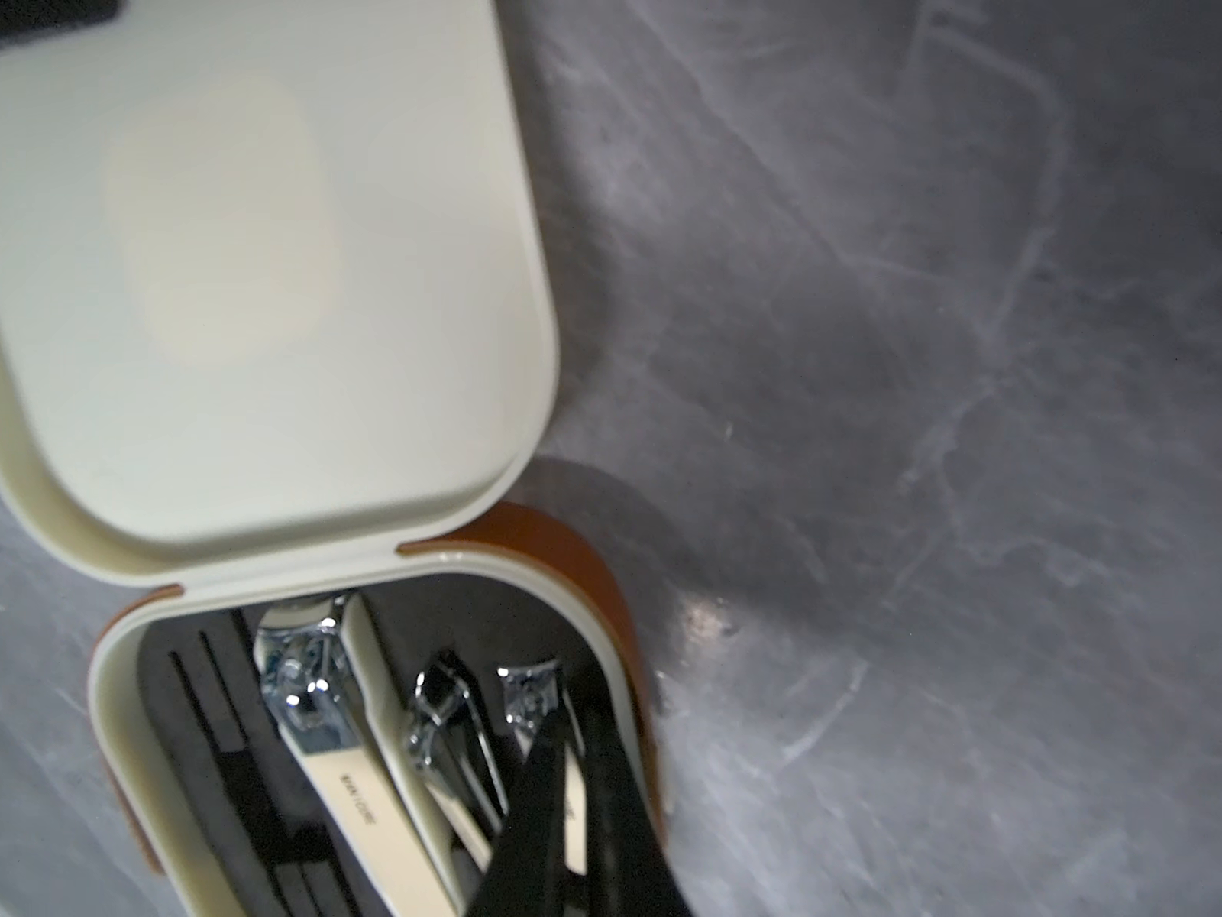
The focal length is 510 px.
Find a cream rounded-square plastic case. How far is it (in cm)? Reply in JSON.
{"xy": [215, 208], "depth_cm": 8.5}
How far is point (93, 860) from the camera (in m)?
0.141
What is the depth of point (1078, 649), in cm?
9.7
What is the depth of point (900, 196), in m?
0.080
